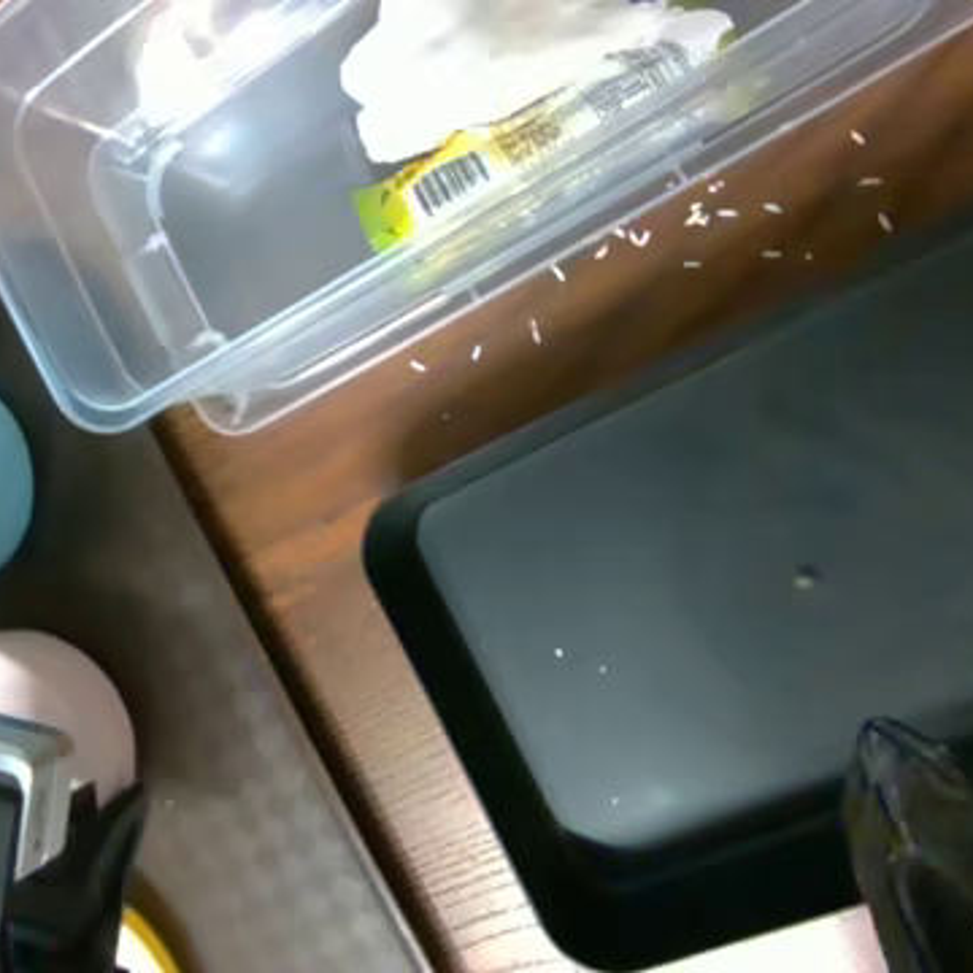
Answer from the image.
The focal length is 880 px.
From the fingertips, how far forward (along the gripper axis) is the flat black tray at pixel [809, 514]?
20.6 centimetres.
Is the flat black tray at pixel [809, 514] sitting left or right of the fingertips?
Right.
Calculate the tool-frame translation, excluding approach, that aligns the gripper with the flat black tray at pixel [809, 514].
Right by 14.5 centimetres, down by 6.7 centimetres.
